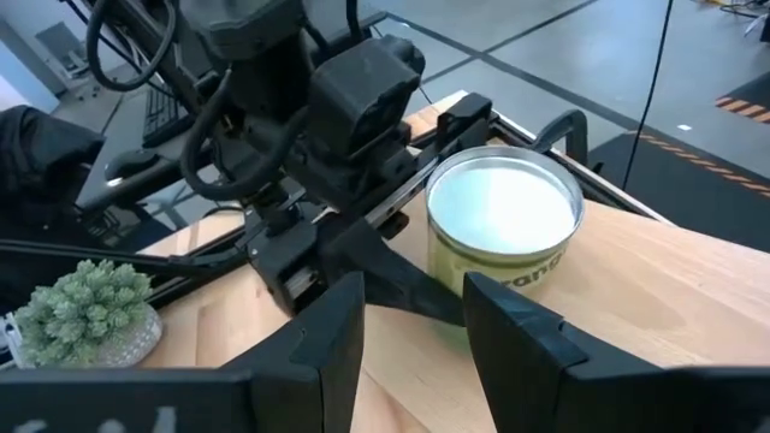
Is the can to the gripper's left or to its right?
Answer: right
What distance along the pointing axis separates the jaws from the can? I need it in millimetres. Digits only.
Answer: 87
